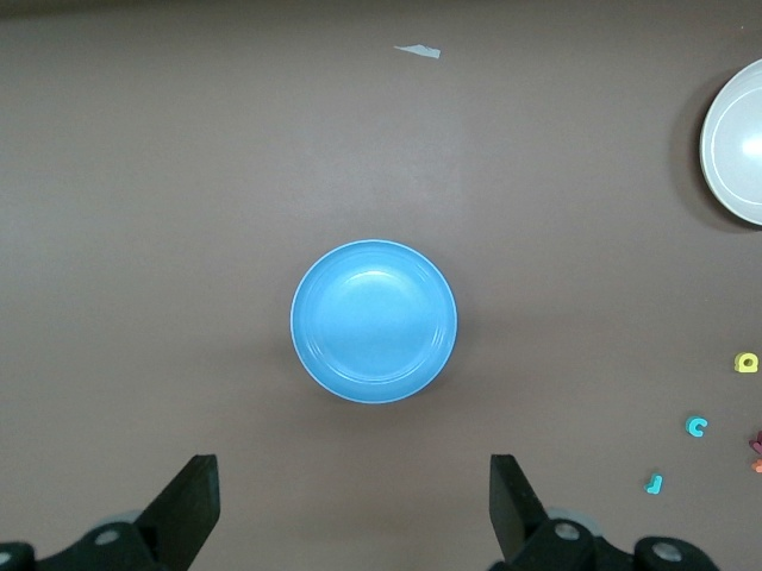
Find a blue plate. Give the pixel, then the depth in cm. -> (375, 322), 56.6 cm
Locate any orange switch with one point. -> Can't see any orange switch.
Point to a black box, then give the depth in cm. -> Not in this picture.
